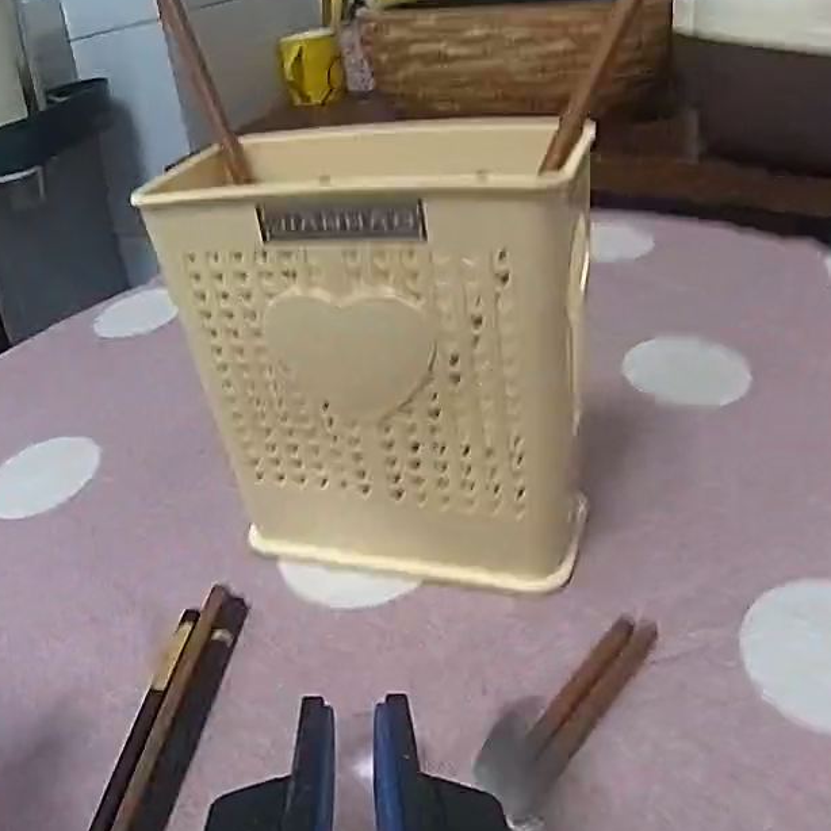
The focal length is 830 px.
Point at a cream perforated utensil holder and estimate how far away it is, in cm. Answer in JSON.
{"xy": [378, 303], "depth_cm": 24.6}
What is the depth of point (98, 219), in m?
1.089
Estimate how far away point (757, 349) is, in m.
0.415
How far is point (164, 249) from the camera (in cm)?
26.4
